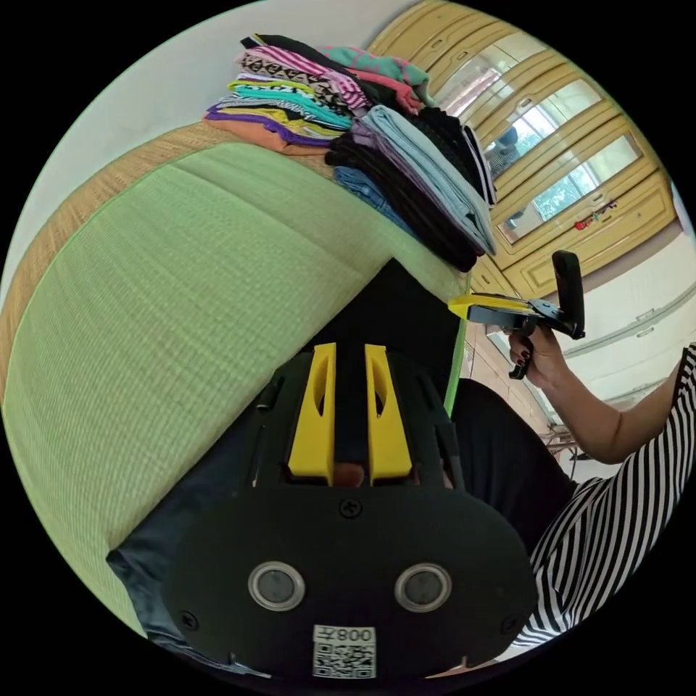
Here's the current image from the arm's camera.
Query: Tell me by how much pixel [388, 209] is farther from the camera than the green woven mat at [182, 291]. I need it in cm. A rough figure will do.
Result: 19 cm
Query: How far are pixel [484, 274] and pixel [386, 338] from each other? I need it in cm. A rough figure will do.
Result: 142 cm
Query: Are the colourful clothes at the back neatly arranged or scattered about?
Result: They are folded and stacked in piles.
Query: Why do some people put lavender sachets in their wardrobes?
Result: Lavender makes clothes smell pleasant and can help keep moths away.
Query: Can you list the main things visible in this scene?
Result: Stacked clothes, green mat, dark cloth, wooden cabinets, two grippers, a person's arm
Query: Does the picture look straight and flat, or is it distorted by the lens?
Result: It is strongly distorted by a fisheye lens, with a round image and black corners.
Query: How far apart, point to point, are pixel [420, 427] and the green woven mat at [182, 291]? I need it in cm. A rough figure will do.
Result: 28 cm
